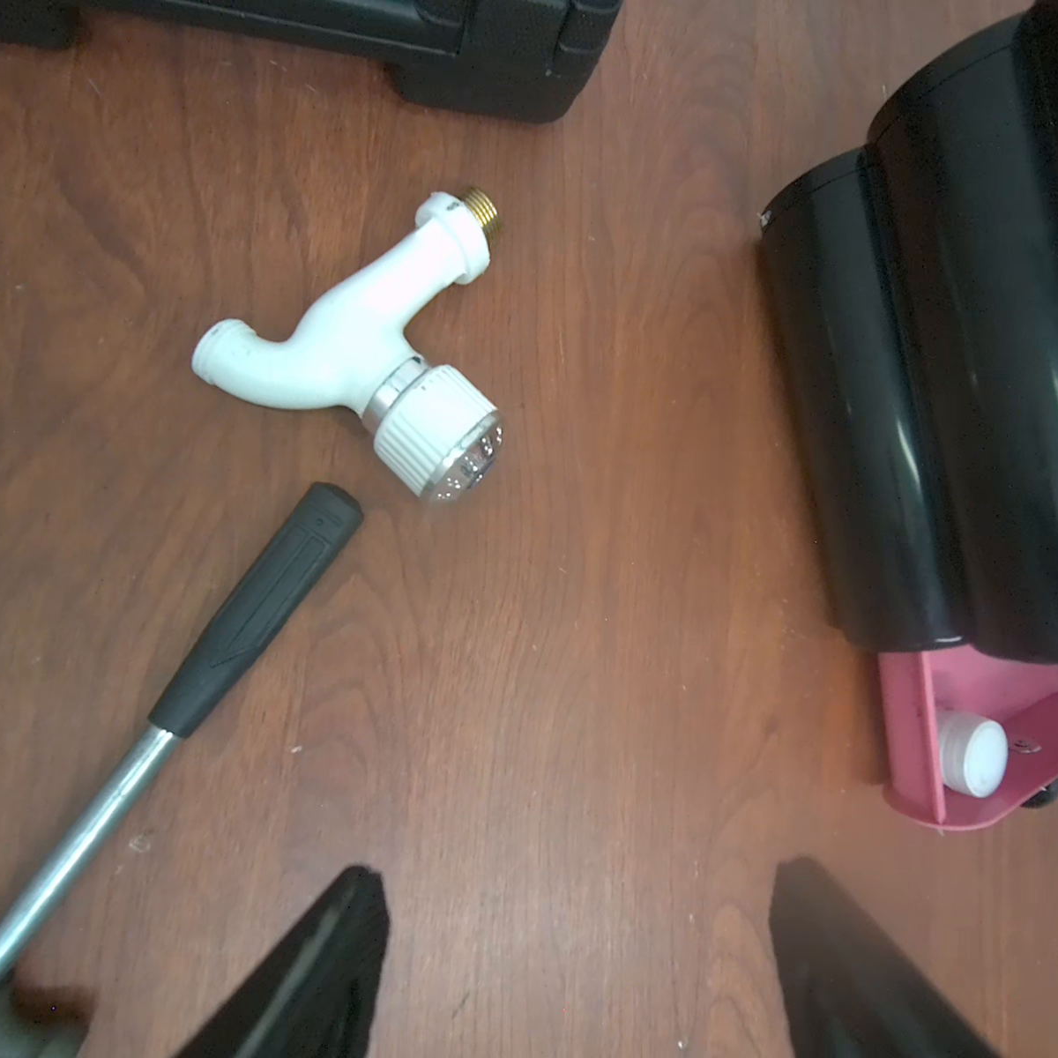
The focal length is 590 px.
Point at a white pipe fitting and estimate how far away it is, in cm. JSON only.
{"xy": [347, 361], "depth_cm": 18.1}
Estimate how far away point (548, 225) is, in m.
0.241
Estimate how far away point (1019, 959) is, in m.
0.334
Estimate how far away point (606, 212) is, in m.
0.254
